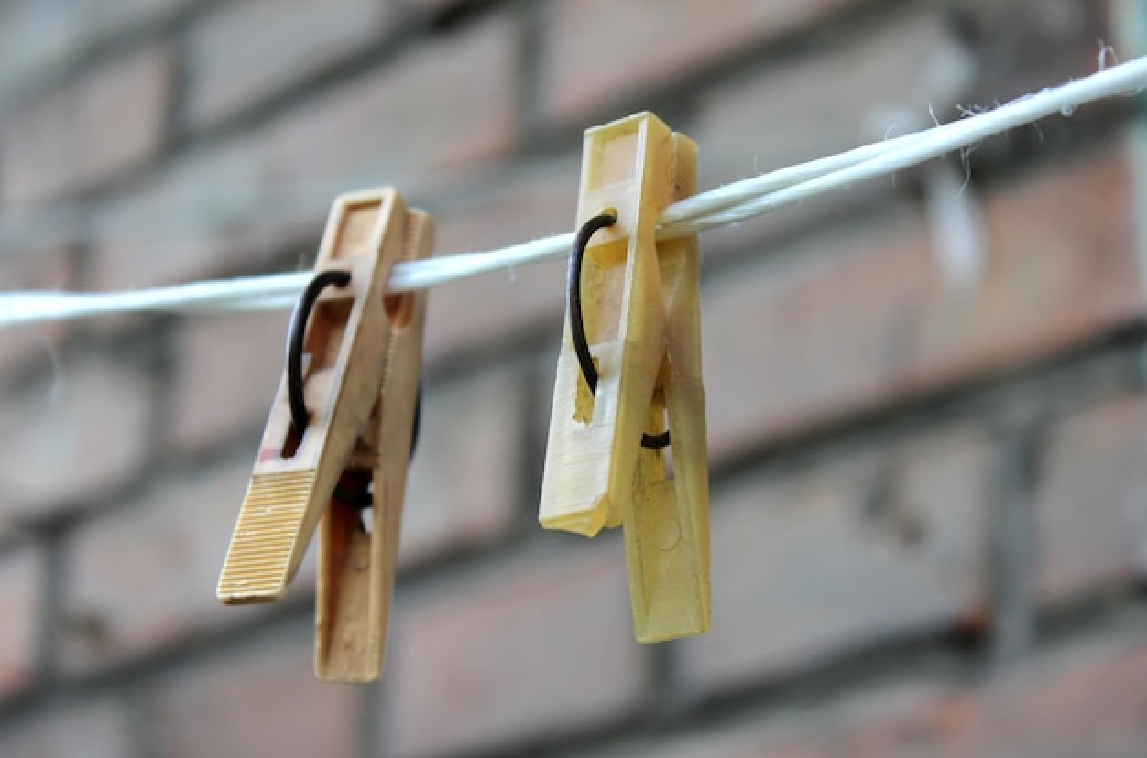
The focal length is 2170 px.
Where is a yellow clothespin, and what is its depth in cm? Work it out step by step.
Position in the image: (634, 378)
Endpoints: (623, 121), (645, 641)
Size in the image = √((645 − 623)² + (641 − 121)²) = 520 px
Physical size ≈ 7.3 cm
Depth = focal length × physical size / size in the image = 2170 × 7.3 / 520 = 30.5 cm
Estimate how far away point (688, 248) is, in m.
0.31
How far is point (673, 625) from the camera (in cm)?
30.1
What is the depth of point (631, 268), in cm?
30.3
